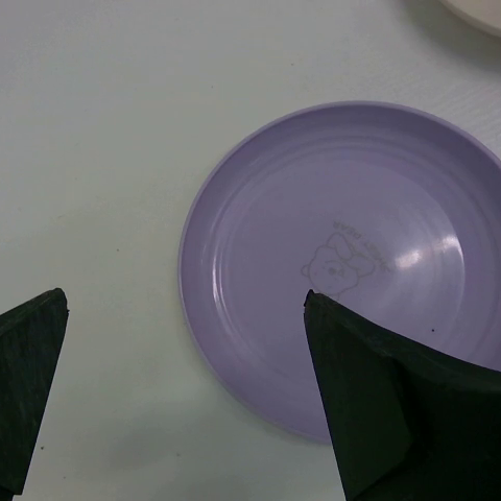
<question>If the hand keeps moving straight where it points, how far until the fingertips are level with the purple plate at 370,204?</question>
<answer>10.0 cm</answer>
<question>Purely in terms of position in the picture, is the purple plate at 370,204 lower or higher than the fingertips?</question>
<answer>higher</answer>
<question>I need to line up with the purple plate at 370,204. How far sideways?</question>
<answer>right: 11.0 cm</answer>
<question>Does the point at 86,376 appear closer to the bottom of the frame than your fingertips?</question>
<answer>yes</answer>
